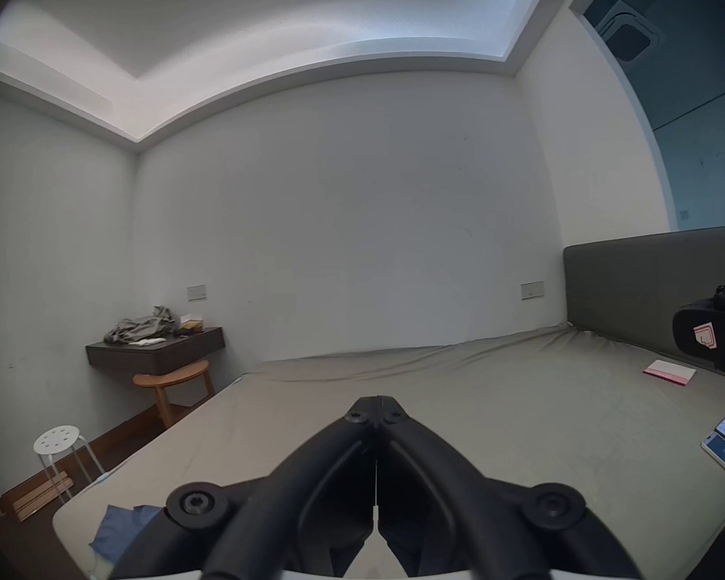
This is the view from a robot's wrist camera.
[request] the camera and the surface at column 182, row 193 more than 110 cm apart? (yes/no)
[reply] Yes
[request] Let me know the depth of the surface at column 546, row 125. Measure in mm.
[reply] Approx. 1165 mm
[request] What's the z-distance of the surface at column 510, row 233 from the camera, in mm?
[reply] Approx. 1349 mm
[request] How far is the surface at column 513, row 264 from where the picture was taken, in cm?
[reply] Approx. 135.6 cm
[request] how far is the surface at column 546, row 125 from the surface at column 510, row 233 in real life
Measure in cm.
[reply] Approx. 83.5 cm
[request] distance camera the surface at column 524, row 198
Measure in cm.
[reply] Approx. 132.6 cm
